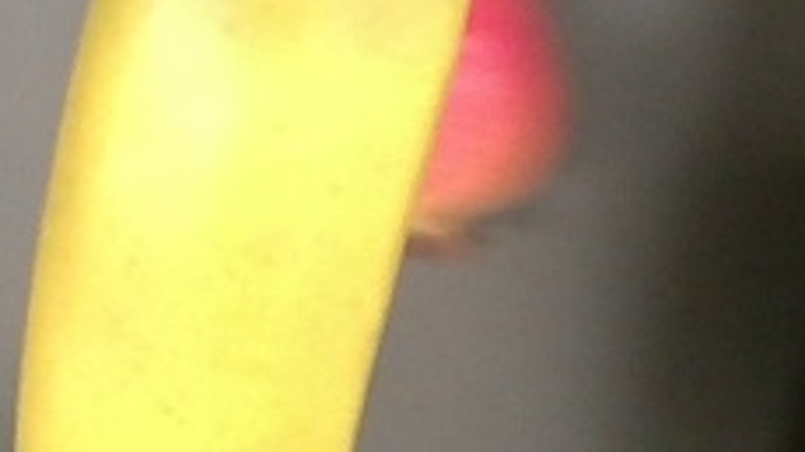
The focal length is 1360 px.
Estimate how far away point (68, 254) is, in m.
0.13
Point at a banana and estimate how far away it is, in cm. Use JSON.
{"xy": [278, 1], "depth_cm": 12.1}
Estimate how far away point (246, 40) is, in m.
0.12
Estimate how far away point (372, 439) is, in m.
0.39
